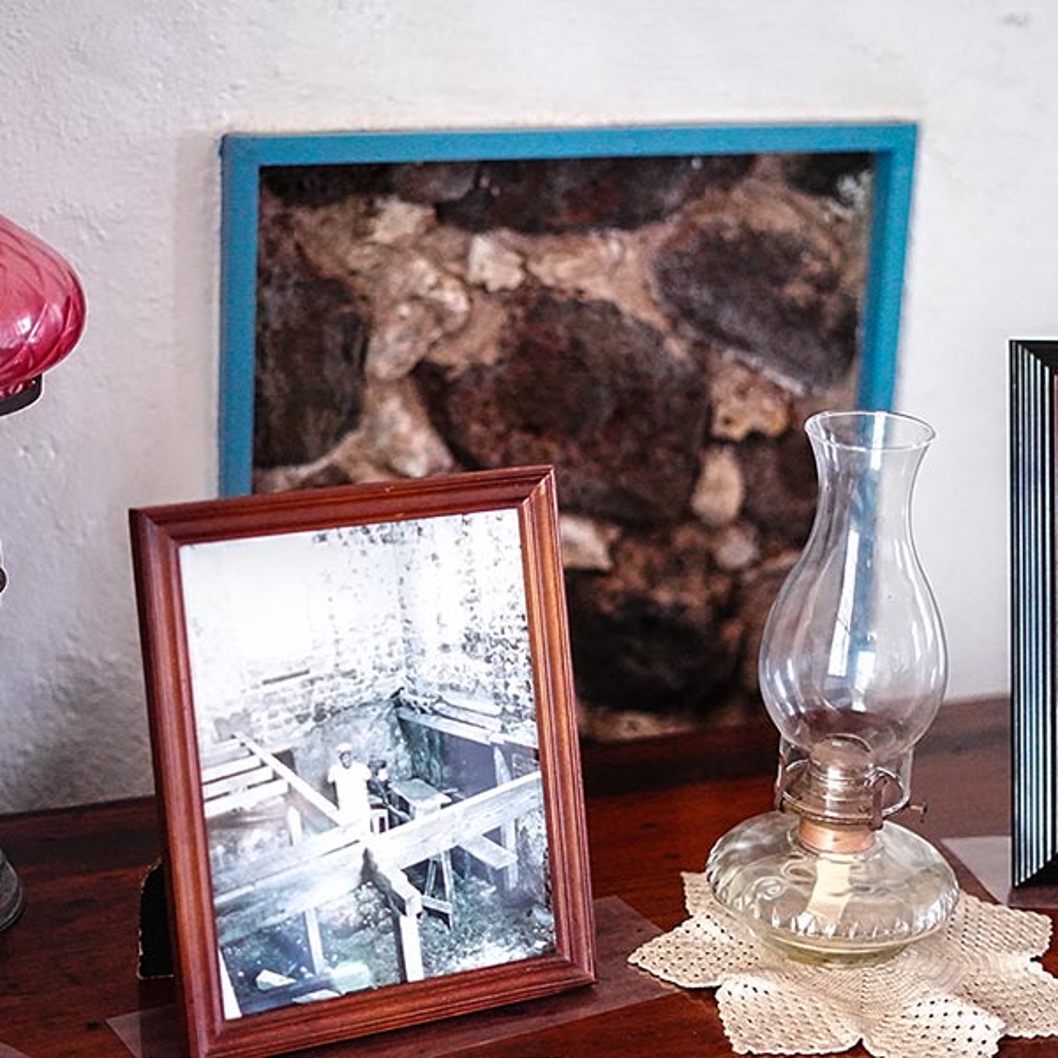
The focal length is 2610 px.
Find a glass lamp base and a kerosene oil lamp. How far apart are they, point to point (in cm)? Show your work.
Glass lamp base: at (831, 889), depth ≈ 146.8 cm
Kerosene oil lamp: at (849, 718), depth ≈ 147.9 cm
Difference in the image plane ≈ 9.6 cm
Depth difference = 147.9 - 146.8 = 1.1 cm
Straight-line distance = √(difference in the image plane² + depth difference²) = √(9.6² + 1.1²) = 9.7 cm
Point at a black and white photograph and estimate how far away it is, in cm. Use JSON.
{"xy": [367, 757], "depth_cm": 139.5}
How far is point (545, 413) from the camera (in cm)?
172.7
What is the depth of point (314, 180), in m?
1.609
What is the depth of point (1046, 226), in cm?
184.9
